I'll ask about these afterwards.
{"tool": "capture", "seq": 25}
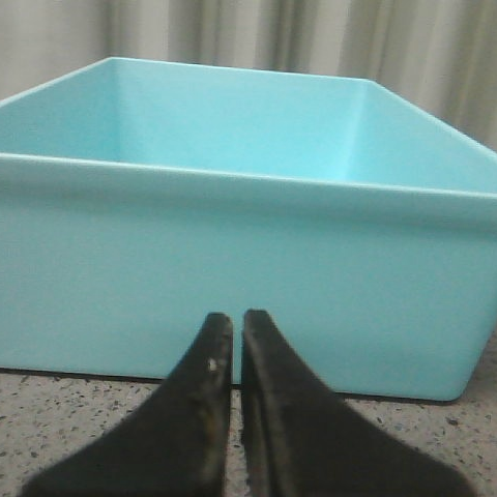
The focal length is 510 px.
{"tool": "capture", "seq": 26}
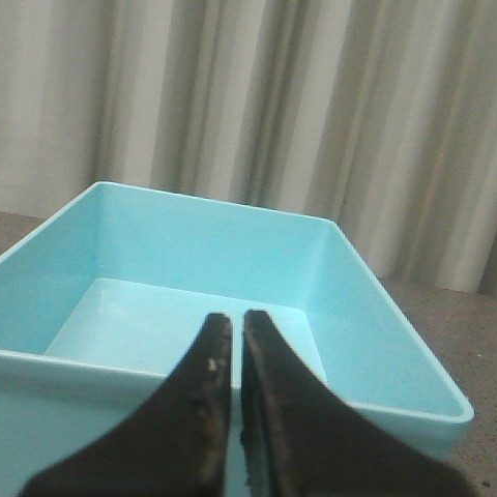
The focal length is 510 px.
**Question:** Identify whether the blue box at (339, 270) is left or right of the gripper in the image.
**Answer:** Right!

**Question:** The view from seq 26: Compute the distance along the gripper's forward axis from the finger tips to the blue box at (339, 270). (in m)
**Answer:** About 0.299 meters, forward only.

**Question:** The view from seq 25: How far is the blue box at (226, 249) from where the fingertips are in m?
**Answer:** approx 0.080 meters

